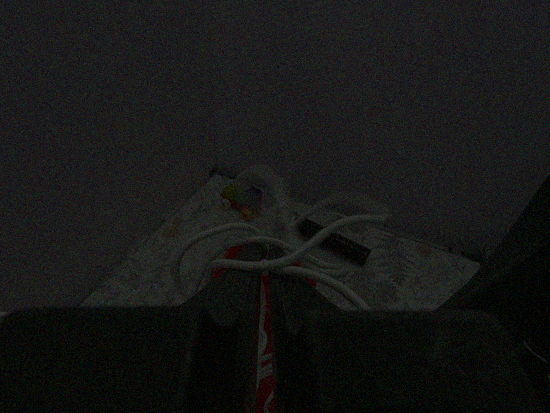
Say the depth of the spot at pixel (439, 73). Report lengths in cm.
63.4 cm
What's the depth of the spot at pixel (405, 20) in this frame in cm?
60.6 cm
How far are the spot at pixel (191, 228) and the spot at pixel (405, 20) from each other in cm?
60.8 cm
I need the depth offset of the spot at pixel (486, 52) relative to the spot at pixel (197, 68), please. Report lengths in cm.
-17.9 cm
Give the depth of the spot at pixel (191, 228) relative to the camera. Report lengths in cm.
79.2 cm
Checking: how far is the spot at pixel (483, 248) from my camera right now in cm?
81.0 cm
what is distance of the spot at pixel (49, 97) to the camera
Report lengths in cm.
47.2 cm
